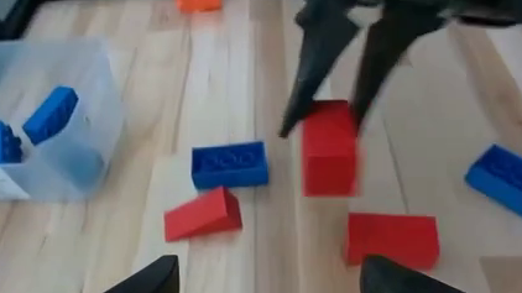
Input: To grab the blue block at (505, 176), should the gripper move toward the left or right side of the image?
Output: right
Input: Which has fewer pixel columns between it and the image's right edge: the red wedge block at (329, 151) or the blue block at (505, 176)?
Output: the blue block
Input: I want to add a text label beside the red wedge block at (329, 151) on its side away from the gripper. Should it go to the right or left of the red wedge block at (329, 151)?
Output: right
